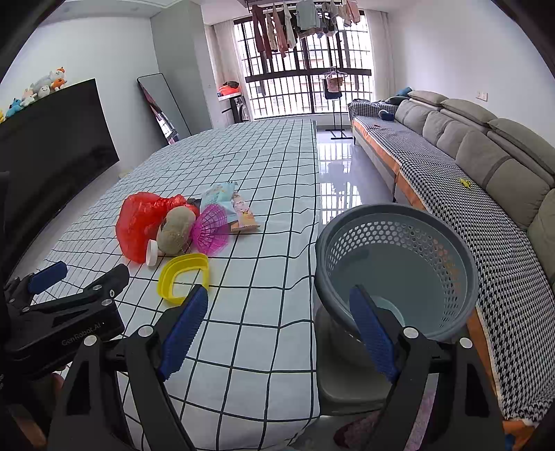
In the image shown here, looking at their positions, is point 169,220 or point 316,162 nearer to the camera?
point 169,220

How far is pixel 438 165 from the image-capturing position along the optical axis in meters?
1.015

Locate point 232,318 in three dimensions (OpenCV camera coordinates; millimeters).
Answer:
(-47, 84, 203)

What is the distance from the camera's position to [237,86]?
110.78 inches

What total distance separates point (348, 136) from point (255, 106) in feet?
5.944

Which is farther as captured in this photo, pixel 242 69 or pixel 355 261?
pixel 242 69

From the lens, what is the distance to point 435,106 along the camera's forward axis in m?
1.432

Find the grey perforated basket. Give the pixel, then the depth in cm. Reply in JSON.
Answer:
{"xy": [399, 267], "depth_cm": 38.9}

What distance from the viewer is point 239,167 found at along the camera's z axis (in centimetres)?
51.0

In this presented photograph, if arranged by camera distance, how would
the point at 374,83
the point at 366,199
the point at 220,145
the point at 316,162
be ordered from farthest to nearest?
the point at 374,83 > the point at 366,199 > the point at 220,145 > the point at 316,162

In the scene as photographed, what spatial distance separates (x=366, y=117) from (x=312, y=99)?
1.520 metres

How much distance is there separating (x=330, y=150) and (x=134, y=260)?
2747 millimetres

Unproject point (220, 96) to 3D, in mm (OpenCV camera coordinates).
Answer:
(-866, -2087, 2595)

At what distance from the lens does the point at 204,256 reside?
0.851 feet

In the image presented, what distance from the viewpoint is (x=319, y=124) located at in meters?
3.347

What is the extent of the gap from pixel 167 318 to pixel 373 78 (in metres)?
4.064

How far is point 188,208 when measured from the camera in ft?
1.015

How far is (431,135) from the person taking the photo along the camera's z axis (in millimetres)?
1396
